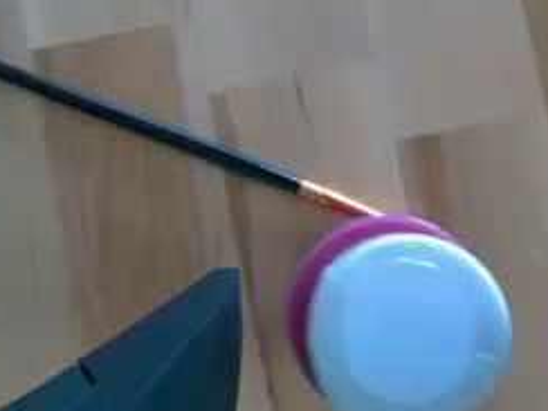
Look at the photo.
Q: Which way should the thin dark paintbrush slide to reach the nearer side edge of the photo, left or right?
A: Left
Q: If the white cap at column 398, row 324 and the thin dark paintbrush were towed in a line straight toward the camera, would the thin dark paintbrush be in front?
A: No
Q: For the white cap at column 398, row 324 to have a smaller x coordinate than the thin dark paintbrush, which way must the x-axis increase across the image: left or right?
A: Left
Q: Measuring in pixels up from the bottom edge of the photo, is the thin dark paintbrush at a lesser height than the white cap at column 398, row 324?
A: No
